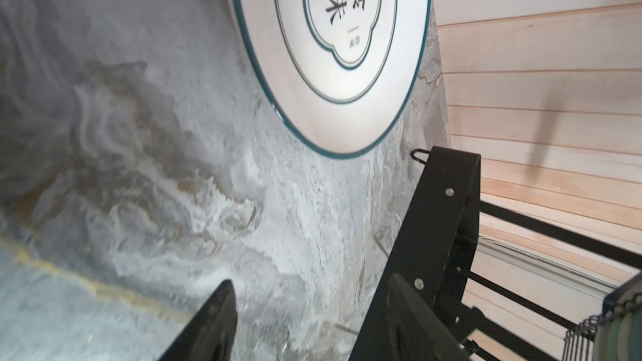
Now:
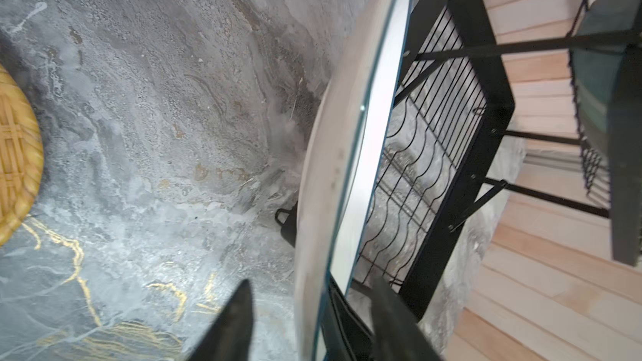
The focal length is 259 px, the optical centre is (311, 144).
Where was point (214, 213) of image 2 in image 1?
out of view
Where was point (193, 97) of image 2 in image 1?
out of view
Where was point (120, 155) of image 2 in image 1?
out of view
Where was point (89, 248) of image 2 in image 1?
out of view
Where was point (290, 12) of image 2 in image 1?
[278, 271]
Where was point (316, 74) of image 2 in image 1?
[304, 323]
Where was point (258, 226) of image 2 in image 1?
out of view
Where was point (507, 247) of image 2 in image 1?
hidden
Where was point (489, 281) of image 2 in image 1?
out of view
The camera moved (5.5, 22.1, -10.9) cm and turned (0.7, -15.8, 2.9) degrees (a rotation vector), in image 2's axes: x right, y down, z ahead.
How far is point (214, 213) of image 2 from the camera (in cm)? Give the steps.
In image 1: out of view, so can't triangulate
Estimated depth ≈ 27.1 cm
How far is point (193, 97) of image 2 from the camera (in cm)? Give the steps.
In image 1: out of view, so can't triangulate
Estimated depth ≈ 24.5 cm
